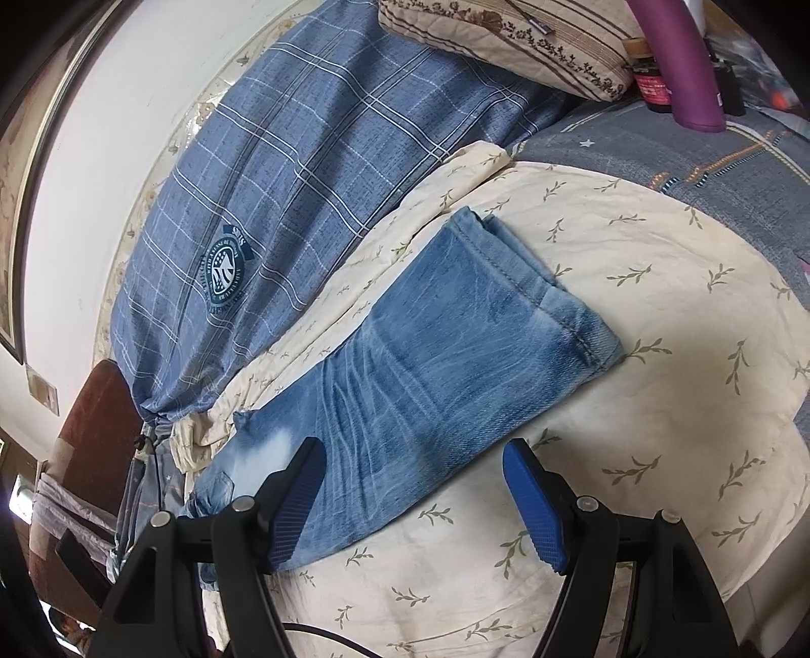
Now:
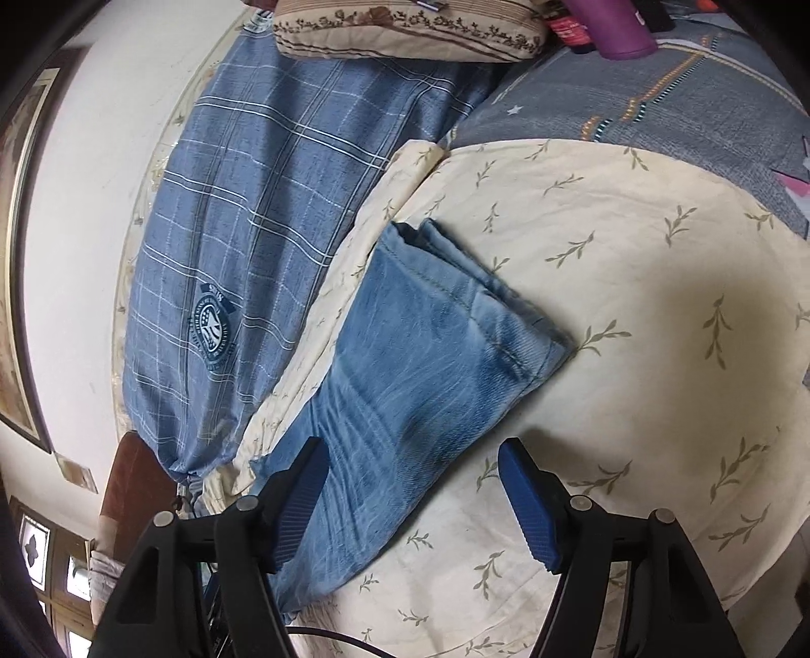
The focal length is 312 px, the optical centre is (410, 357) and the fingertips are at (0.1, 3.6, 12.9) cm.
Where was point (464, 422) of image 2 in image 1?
[531, 395]
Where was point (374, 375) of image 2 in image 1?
[418, 344]
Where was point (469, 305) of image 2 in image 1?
[538, 297]
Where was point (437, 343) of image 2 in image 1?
[492, 326]
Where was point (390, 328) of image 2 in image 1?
[442, 304]
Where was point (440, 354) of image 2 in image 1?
[496, 336]
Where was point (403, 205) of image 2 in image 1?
[461, 198]
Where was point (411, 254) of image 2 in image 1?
[486, 240]
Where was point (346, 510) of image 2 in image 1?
[353, 476]
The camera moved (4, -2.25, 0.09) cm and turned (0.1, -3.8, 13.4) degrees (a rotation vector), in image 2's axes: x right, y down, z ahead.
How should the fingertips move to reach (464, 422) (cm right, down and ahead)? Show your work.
Same point in image 1: (531, 395)
Lens distortion: small
With the camera's turn undone = (531, 395) rotated by (-0.1, 3.8, -13.4) degrees = (561, 364)
Disparity in x = 561 - 464 = 97 px
Pixels from centre = 561 - 410 = 151 px
Depth = (focal length * move right - pixels from centre * move ahead) / disparity = (312 * 4 - 151 * 0.09) / 97 = (1248 - 13.59) / 97 = 1234.41 / 97 = 12.7 cm
Right of the camera ≈ 2.3 cm
Down from the camera ≈ 2.8 cm
From the fingertips = (right, down, depth) - fingertips = (2.3, 2.8, 12.7) - (0.1, 3.6, 12.9) = (2.2, -0.8, -0.2) cm
Would the fingertips close on that exact spot? maybe
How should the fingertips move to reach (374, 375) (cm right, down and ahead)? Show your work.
Same point in image 1: (418, 344)
Lens distortion: small
With the camera's turn undone = (418, 344) rotated by (-0.1, 3.8, -13.4) degrees = (435, 341)
Disparity in x = 435 - 374 = 61 px
Pixels from centre = 435 - 410 = 25 px
Depth = (focal length * move right - pixels from centre * move ahead) / disparity = (312 * 4 - 25 * 0.09) / 61 = (1248 - 2.25) / 61 = 1245.75 / 61 = 20.4 cm
Right of the camera = (x - centre x) * depth / focal length = (374 - 410) * 20.4 / 312 = -2.4 cm
Down from the camera = (y - centre y) * depth / focal length = (375 - 357) * 20.4 / 312 = 1.2 cm
From the fingertips = (right, down, depth) - fingertips = (-2.4, 1.2, 20.4) - (0.1, 3.6, 12.9) = (-2.5, -2.4, 7.5) cm
Would the fingertips close on that exact spot? no
